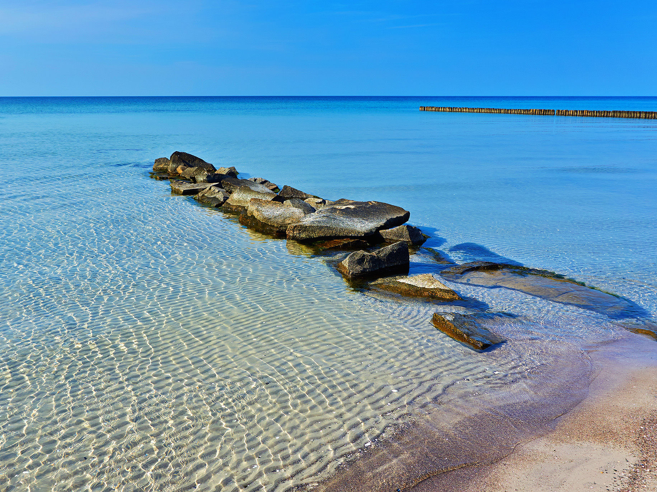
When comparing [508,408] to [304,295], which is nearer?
[508,408]

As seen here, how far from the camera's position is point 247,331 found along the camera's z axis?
23.6ft

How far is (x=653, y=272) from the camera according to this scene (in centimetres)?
1015

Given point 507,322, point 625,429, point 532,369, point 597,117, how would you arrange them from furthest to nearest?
point 597,117
point 507,322
point 532,369
point 625,429

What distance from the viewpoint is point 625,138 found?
41.0 m

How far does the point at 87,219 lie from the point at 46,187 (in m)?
5.92

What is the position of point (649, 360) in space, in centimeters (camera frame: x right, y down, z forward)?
(400, 144, 683)

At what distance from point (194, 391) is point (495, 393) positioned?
3379 millimetres

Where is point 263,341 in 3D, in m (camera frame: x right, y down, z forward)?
(-0.88, 1.30, 6.96)

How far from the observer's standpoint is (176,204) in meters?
15.9

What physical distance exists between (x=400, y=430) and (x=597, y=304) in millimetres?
5040

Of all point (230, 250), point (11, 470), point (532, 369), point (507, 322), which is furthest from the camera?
point (230, 250)

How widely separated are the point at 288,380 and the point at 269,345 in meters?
0.89

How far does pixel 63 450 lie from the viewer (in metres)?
4.63

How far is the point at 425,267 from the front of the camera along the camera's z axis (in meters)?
10.6

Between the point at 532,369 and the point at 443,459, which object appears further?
the point at 532,369

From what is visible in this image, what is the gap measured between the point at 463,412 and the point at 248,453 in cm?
231

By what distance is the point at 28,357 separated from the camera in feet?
20.4

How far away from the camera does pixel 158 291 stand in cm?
851

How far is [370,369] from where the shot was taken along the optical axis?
638 cm

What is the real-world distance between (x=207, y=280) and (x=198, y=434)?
4.42 metres

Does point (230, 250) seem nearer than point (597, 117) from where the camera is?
Yes

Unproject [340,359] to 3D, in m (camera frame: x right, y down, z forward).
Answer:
(0.14, 1.45, 6.58)
